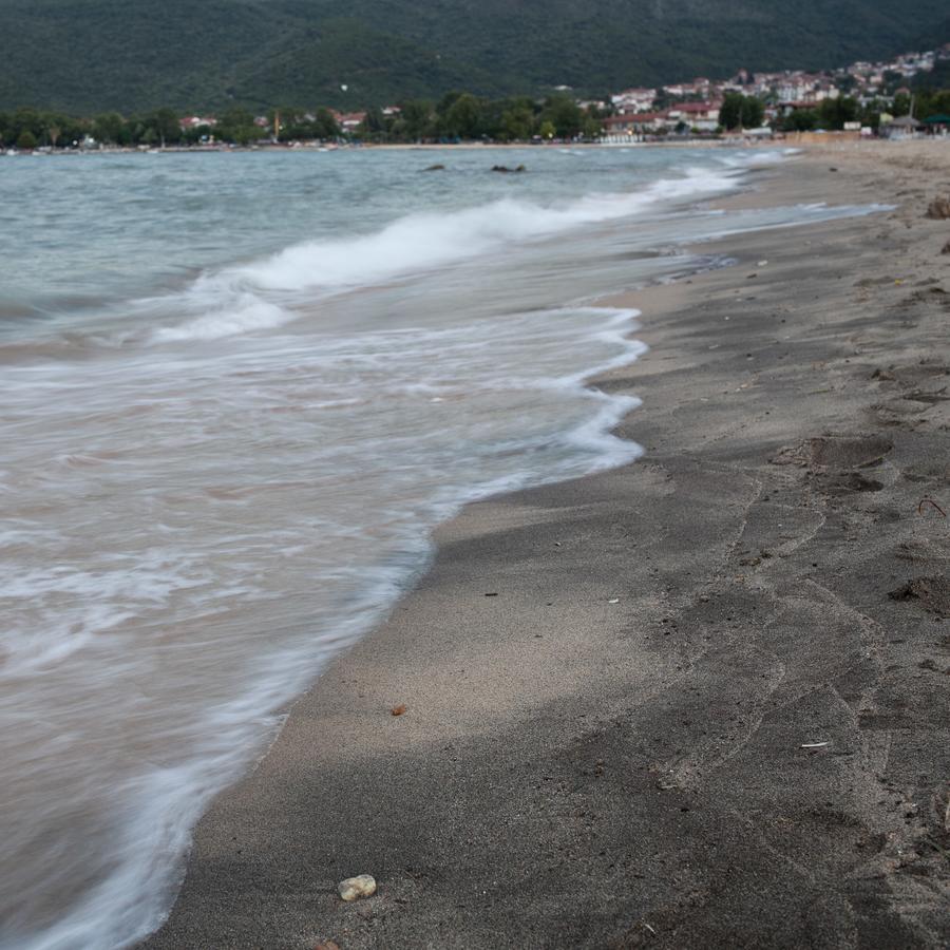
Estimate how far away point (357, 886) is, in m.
2.008
